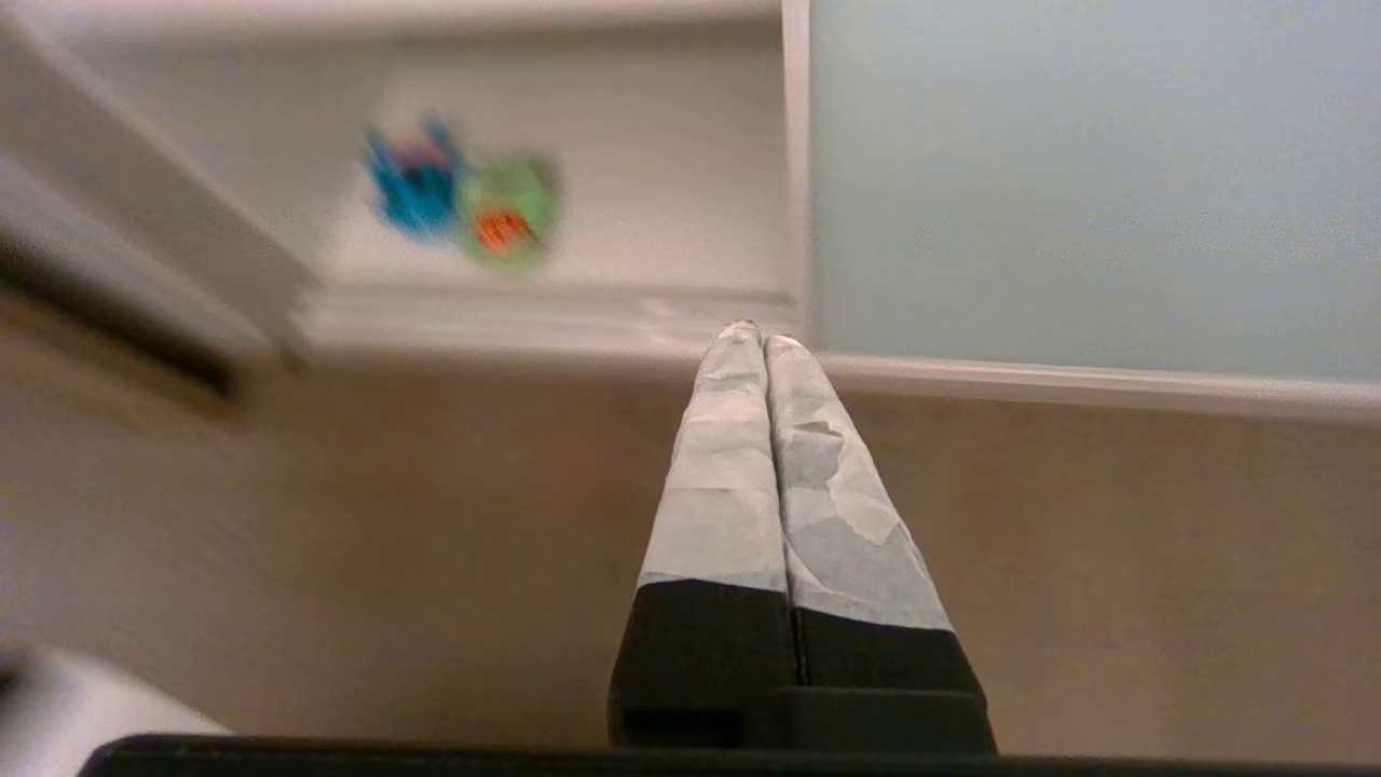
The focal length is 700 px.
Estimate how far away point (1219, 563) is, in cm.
84.9
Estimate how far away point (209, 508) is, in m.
1.043
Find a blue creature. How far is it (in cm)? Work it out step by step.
Location: (419, 168)
Edge pixels: (379, 190), (467, 170)
Apparent span = √((467 − 379)² + (190 − 170)²) = 90 px
Actual span ≈ 13.0 cm
Depth = focal length × actual span / apparent span = 700 × 13.0 / 90 = 101.1 cm
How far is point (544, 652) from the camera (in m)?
0.902
